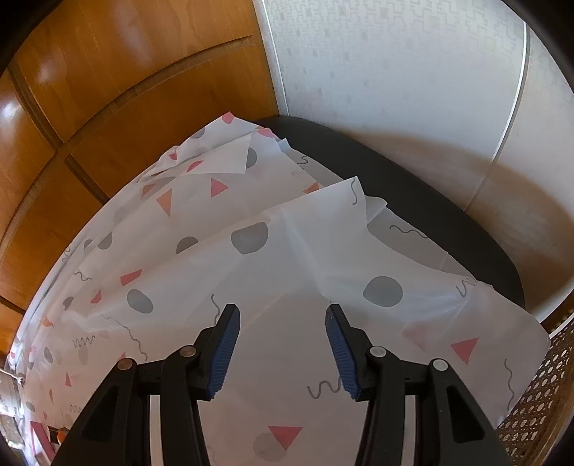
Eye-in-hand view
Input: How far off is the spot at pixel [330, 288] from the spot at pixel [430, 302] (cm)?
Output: Approximately 8.5 cm.
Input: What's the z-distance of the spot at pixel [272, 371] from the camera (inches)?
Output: I'd estimate 6.4 in.
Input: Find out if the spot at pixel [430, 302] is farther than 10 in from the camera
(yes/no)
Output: No
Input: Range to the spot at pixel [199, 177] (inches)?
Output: 10.2 in or so.
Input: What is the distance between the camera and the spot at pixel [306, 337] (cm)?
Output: About 17.2 cm.
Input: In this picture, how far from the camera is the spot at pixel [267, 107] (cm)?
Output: Roughly 39.2 cm from the viewpoint.
